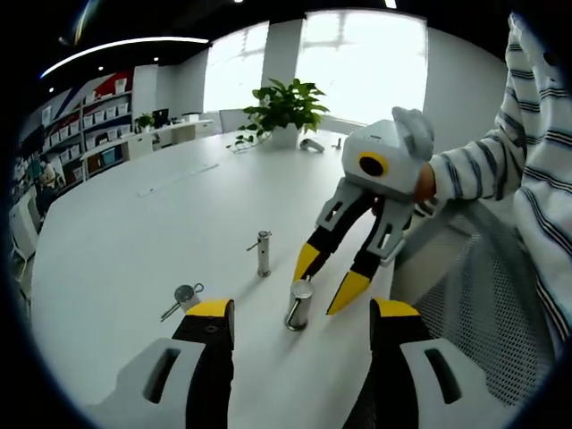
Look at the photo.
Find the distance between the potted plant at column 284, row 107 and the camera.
about 778 mm
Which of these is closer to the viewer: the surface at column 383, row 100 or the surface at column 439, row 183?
the surface at column 439, row 183
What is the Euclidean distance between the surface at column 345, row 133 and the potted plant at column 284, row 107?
about 1746 mm
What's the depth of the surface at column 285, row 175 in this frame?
about 549 mm
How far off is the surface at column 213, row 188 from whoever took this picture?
about 436 mm
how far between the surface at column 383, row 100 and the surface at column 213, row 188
about 2365 mm
